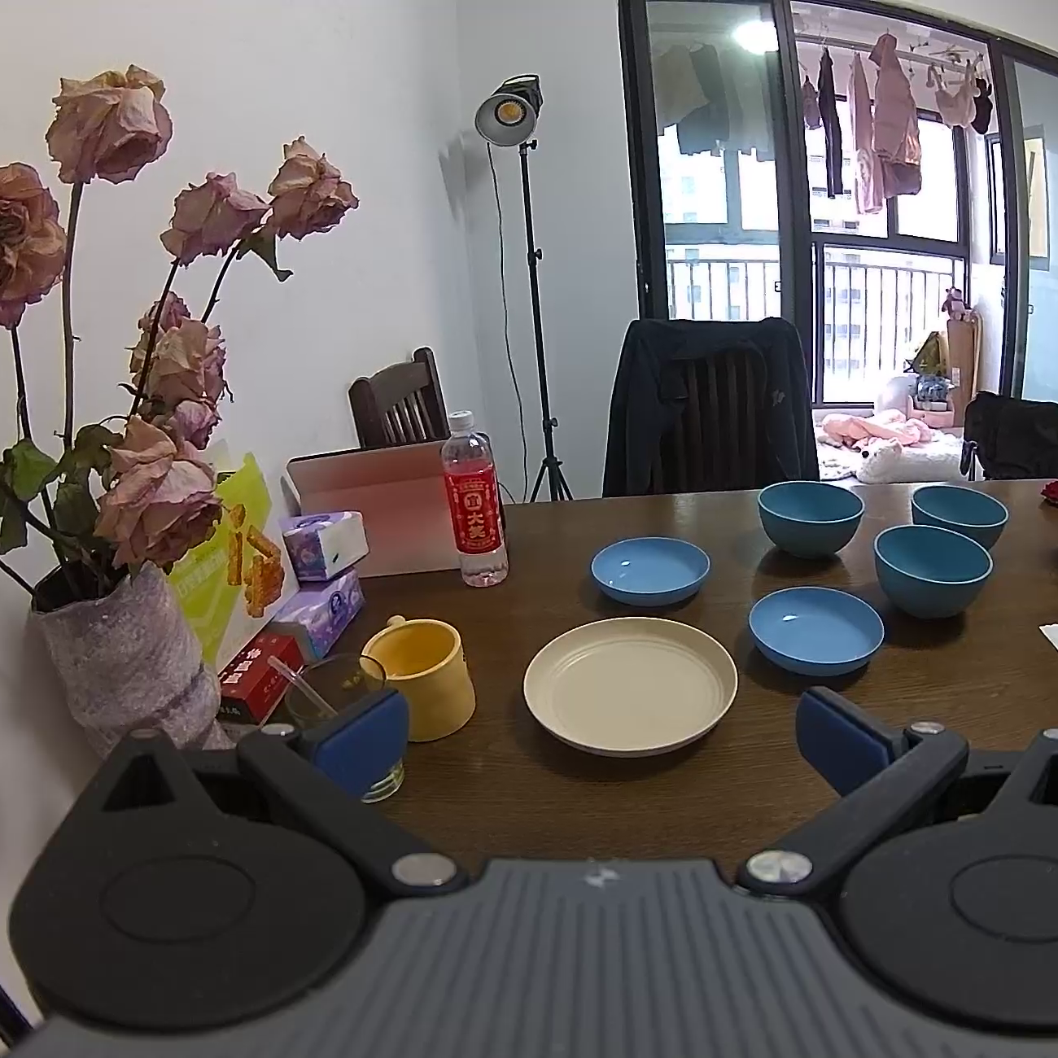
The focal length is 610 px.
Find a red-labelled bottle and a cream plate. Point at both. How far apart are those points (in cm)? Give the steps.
Red-labelled bottle: at (475, 513), depth ≈ 74.6 cm
Cream plate: at (630, 684), depth ≈ 57.9 cm
Gap in the image plane ≈ 25.4 cm
Depth gap = 74.6 − 57.9 = 16.7 cm
Distance = √(gap in the image plane² + depth gap²) = √(25.4² + 16.7²) = 30.4 cm
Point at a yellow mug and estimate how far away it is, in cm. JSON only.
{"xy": [421, 678], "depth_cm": 50.3}
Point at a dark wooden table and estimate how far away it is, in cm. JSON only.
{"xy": [974, 676], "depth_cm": 54.5}
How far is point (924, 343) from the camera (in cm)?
380.4
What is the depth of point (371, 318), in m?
1.127
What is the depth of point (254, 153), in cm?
64.4
